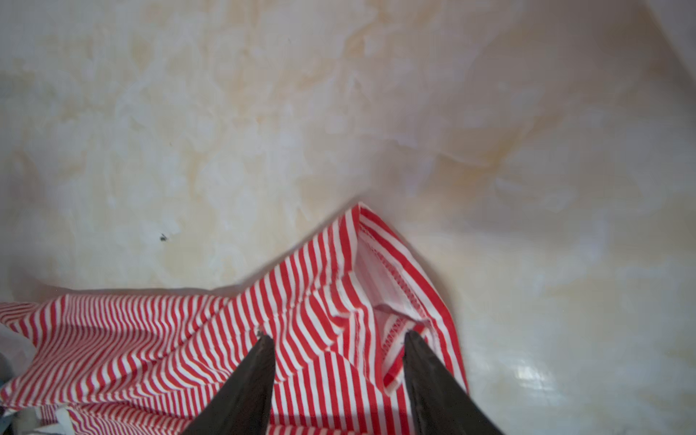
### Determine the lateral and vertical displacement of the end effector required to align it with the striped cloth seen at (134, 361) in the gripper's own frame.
left: 200 mm and down: 138 mm

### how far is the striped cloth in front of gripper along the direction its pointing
roughly 85 mm

